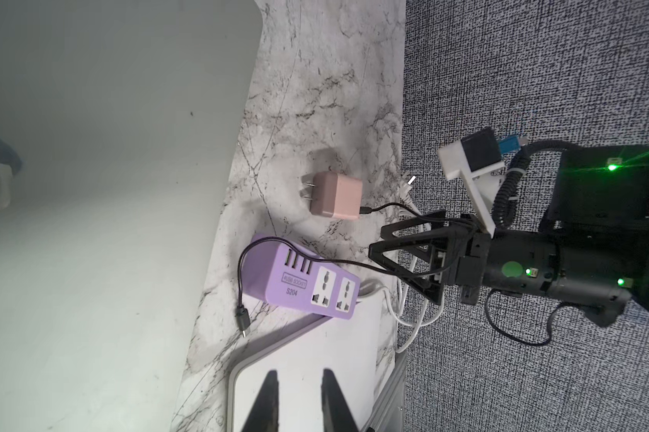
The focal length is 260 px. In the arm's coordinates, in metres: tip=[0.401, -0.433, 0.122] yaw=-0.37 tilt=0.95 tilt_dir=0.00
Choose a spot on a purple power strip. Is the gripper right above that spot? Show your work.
Purple power strip: pixel (293, 282)
Where the gripper would land: (169, 312)
Offset right in the image ≈ 0.090 m
Offset up in the image ≈ -0.005 m (as if seen from straight overhead; perspective puts the point's pixel above the landing spot)
Image right, in the arm's axes = (cos(yaw), sin(yaw)) = (cos(-0.37), sin(-0.37)) = (0.932, -0.362)
Image up, in the arm's axes = (-sin(yaw), cos(yaw)) = (0.362, 0.932)
Move = offset right × image right + offset up × image up = 0.090 × (0.932, -0.362) + (-0.005) × (0.362, 0.932) = (0.082, -0.037) m
Goal = tip + move = (0.401, -0.433) + (0.082, -0.037) = (0.483, -0.470) m
Length of the move = √(0.082² + (-0.037)²) = 0.090 m
Lined up (within 0.02 m)? 0.090 ≥ 0.02, so no
